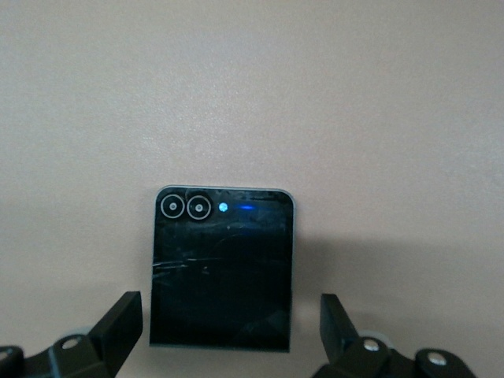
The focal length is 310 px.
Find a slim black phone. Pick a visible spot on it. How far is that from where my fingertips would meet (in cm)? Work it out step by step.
Where the fingertips would meet: at (233, 301), depth ≈ 16.4 cm
Slim black phone: at (224, 239), depth ≈ 15.7 cm
Forward = object depth − fingertip depth = 15.7 − 16.4 = -0.7 cm
Right of the fingertips ≈ -0.4 cm
Down from the fingertips ≈ -3.4 cm
Distance = √(forward² + right² + down²) = √((-0.7)² + (-0.4)² + (-3.4)²) = 3.5 cm
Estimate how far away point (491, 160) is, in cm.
16.6
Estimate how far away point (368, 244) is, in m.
0.167
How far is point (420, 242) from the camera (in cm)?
16.6
